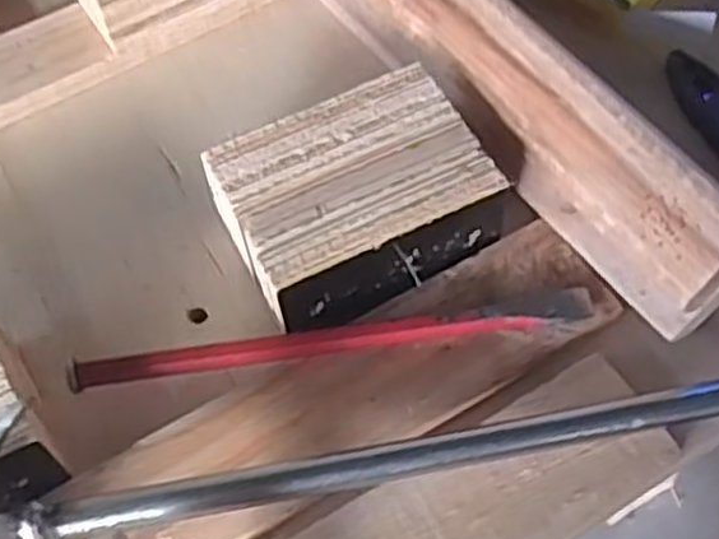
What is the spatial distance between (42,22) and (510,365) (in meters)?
0.365

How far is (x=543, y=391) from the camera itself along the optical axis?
1.381ft

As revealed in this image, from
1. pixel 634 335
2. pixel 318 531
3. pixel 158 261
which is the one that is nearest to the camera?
pixel 318 531

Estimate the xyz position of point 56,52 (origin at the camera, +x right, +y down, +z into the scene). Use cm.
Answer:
(-18.1, -13.0, 55.6)

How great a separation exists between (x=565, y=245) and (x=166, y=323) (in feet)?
0.669

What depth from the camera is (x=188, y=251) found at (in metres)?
0.489

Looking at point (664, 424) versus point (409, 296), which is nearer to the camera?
point (664, 424)

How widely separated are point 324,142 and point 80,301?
5.94 inches

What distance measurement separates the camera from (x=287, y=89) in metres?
0.545

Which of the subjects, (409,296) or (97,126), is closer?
(409,296)

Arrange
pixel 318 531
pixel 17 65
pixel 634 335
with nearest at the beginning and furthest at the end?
pixel 318 531, pixel 634 335, pixel 17 65

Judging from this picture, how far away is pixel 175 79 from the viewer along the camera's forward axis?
551 millimetres

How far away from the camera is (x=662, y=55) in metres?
0.538

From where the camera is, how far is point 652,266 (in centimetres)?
41.5

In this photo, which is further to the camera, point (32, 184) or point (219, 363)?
point (32, 184)

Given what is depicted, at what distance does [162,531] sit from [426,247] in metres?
0.174

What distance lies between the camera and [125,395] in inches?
17.40

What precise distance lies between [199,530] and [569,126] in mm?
251

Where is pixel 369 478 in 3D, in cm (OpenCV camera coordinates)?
(0.4, 8.5, 37.5)

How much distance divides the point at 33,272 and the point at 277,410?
0.533ft

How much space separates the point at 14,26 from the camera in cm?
58.4

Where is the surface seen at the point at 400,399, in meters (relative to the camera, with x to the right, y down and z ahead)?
(0.019, 0.059, 0.420)

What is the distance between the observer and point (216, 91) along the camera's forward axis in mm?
547
